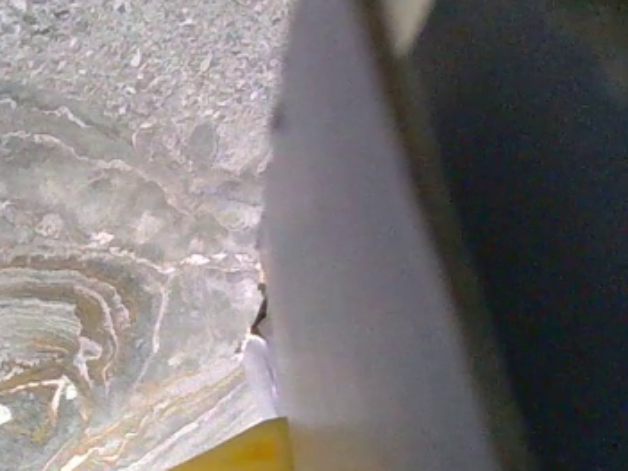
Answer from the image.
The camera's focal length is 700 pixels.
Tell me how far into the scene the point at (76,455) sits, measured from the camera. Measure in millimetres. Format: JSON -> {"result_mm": 200}
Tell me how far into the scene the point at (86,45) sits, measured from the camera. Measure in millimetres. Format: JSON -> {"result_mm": 174}
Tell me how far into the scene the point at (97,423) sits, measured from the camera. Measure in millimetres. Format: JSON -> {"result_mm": 202}
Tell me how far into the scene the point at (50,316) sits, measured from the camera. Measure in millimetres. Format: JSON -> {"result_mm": 185}
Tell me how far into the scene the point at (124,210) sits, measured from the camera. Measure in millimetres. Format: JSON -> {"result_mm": 193}
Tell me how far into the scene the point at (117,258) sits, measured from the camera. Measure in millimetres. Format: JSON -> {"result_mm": 195}
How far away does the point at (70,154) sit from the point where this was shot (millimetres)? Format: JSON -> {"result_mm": 178}
